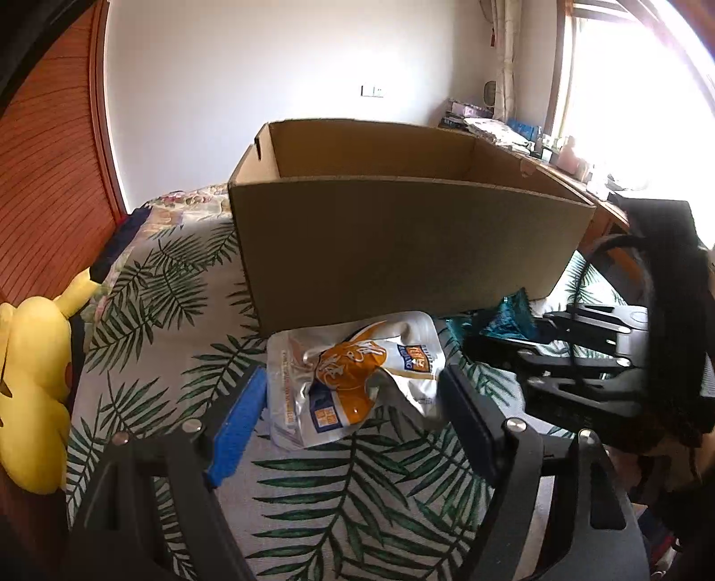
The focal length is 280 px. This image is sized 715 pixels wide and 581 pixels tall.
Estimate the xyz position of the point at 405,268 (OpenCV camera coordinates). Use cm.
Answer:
(3.3, -1.9, 17.7)

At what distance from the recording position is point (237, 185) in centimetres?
11.5

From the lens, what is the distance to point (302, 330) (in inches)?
5.25

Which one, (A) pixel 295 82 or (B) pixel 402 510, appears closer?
(B) pixel 402 510

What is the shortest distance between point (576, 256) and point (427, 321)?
402mm

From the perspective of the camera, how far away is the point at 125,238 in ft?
2.09

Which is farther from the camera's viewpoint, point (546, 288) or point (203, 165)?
point (203, 165)

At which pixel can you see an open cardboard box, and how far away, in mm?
[401,242], 160 mm

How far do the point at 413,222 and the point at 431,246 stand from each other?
0.078 feet

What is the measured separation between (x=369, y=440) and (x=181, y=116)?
206.8 centimetres

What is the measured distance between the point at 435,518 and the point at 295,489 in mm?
82

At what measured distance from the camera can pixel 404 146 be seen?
330 mm

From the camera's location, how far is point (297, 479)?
129 millimetres

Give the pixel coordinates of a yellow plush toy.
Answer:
(31, 384)

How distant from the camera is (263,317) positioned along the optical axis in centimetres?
18.3

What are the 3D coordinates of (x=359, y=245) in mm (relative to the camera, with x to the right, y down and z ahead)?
(2, -30, 156)

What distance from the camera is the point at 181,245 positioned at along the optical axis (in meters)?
0.29

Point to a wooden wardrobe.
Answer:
[48,156]

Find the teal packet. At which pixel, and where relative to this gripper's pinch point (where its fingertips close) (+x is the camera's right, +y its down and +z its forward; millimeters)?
(508, 317), offset (107, -21, 39)

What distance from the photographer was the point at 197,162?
1543 millimetres

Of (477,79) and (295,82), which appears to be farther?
(477,79)

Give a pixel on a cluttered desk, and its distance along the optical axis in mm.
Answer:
[527, 138], 1337 mm
